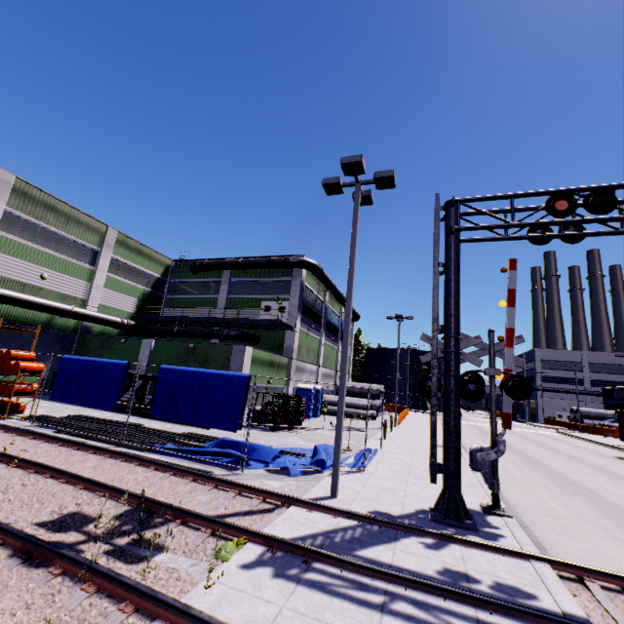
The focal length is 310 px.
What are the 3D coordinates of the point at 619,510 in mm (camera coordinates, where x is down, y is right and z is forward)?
(6961, 10791, 10945)

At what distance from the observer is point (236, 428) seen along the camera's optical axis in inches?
411

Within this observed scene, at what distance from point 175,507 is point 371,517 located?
4.28 metres

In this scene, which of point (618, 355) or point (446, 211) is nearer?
point (446, 211)

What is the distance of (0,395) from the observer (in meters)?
15.0

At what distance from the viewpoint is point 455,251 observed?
9219mm

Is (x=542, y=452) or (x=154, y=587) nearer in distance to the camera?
(x=154, y=587)

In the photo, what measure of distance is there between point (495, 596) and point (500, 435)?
4.89 meters

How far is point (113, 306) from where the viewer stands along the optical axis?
29094mm

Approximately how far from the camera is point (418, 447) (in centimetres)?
1812

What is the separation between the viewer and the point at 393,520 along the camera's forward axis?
7422 mm

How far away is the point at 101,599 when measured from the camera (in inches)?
158

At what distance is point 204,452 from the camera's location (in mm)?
11188

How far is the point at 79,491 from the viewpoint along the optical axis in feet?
23.3

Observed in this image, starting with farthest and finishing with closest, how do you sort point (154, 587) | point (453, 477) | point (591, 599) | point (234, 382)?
point (234, 382), point (453, 477), point (591, 599), point (154, 587)

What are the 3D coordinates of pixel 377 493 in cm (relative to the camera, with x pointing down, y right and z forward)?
(535, 194, 919)

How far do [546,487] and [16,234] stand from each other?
114ft

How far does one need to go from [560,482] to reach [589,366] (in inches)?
2586

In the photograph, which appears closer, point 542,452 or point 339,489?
point 339,489

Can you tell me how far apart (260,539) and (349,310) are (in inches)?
241

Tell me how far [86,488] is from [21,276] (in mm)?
22740

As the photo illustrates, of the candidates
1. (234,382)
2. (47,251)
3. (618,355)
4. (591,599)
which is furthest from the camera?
(618,355)

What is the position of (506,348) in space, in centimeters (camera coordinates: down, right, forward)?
(112, 595, 954)
